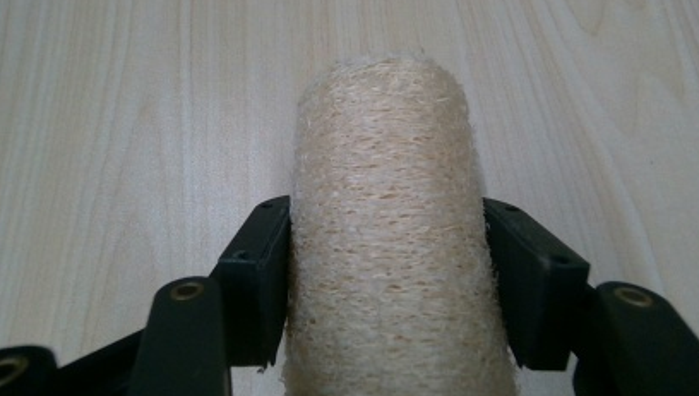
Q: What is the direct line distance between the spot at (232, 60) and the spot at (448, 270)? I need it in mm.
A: around 115 mm
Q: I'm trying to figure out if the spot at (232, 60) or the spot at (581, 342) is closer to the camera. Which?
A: the spot at (581, 342)
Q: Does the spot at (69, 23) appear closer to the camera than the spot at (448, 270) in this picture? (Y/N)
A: N
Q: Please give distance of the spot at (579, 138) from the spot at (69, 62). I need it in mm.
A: around 189 mm
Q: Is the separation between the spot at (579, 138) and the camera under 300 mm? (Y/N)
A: Y
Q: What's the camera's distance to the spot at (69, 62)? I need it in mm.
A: around 140 mm
